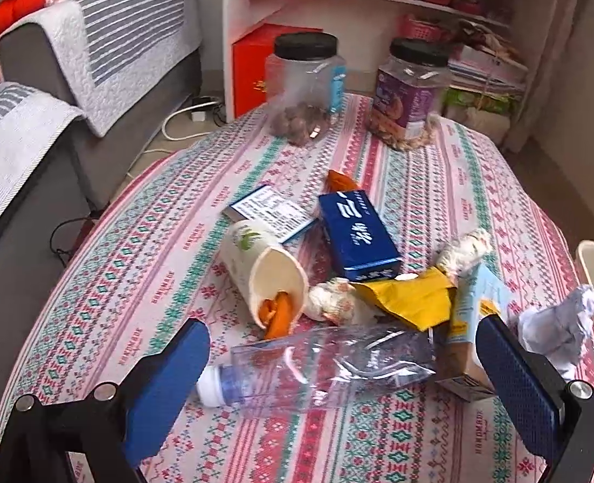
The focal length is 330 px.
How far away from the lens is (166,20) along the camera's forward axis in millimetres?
778

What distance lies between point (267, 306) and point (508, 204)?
0.366 metres

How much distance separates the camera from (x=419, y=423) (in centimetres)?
22.5

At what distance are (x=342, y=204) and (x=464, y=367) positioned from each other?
0.663 feet

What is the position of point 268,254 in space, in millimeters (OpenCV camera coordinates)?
(-21, 10, 242)

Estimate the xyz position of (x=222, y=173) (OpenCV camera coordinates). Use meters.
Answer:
(-0.104, -0.092, 0.445)

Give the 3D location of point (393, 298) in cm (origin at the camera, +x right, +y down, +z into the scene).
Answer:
(7.6, 4.6, 25.4)

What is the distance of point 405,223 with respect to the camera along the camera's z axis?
38.3 centimetres

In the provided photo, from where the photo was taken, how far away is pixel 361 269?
0.941 feet

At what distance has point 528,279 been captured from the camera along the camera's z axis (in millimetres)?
318

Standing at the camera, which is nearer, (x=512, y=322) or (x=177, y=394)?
(x=177, y=394)

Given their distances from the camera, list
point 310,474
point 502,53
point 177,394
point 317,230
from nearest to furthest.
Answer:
point 177,394, point 310,474, point 317,230, point 502,53

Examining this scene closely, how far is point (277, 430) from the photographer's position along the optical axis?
0.225 meters

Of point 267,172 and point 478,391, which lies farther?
point 267,172

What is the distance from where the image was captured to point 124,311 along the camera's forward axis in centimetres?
29.3

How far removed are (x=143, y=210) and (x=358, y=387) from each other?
1.062ft

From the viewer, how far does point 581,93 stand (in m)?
0.672

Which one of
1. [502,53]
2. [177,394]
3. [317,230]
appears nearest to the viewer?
[177,394]

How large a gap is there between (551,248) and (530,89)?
31.01 inches

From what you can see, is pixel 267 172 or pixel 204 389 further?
pixel 267 172

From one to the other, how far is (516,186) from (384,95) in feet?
0.831

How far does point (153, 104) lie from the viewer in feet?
2.905

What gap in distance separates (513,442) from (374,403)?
0.133 metres
